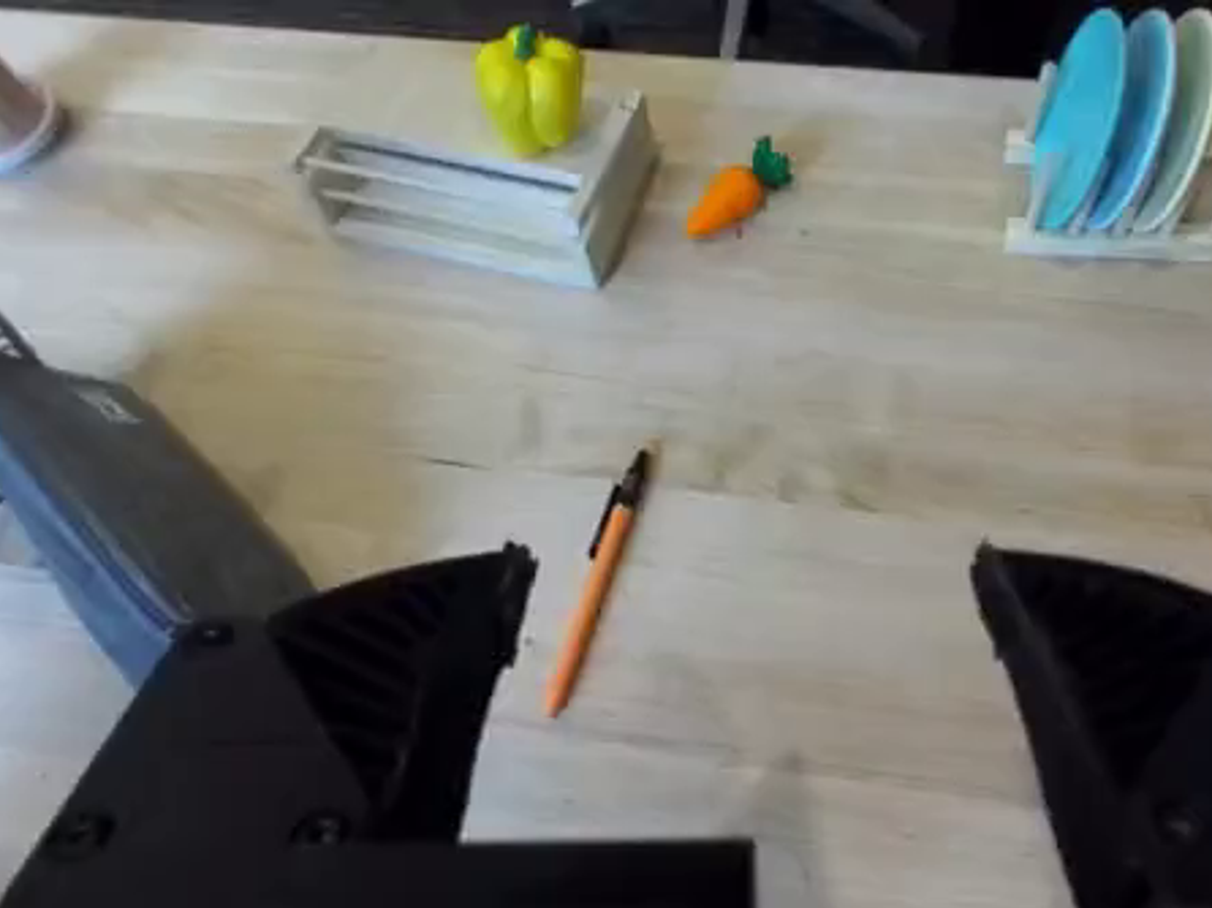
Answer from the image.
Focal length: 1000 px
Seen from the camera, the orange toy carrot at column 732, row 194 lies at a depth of 0.59 meters.
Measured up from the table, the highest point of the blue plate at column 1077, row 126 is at 0.11 meters.
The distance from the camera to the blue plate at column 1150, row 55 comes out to 0.51 meters.
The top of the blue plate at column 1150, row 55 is 0.11 meters above the table.
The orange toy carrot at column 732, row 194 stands 0.03 meters high.
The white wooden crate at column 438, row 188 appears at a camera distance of 0.58 meters.
